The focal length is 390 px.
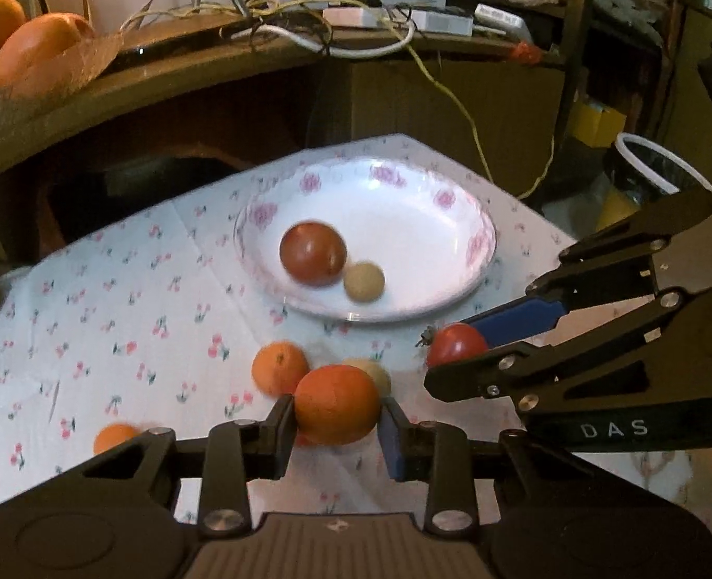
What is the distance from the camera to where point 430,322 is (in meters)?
0.244

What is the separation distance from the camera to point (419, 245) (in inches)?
11.30

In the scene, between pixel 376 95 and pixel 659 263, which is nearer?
pixel 659 263

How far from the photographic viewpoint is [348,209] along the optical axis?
316 mm

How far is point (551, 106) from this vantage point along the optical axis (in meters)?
0.566

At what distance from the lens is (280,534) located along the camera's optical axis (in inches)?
2.02

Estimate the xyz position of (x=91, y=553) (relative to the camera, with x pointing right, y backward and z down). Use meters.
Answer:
(-0.039, -0.038, 0.039)

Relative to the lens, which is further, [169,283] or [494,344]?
[169,283]

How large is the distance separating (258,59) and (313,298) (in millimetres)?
234

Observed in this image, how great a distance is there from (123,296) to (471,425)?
0.835 ft

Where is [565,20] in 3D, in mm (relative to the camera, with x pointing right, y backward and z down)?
(389, -507, -497)

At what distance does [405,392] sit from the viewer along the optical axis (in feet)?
0.689

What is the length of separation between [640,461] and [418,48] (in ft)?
1.501

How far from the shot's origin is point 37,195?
28.8 cm

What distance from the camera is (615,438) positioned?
0.078 meters

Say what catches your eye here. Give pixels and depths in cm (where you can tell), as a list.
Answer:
- small beige fruit (363, 281): 23.4 cm
- white floral plate (438, 223): 30.0 cm
- floral tablecloth (125, 317): 24.1 cm
- dark red tomato (313, 252): 23.3 cm
- wooden shelf (230, 67): 29.3 cm
- lined bin (657, 171)

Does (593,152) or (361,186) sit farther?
(593,152)

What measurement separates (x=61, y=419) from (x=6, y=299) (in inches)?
6.60
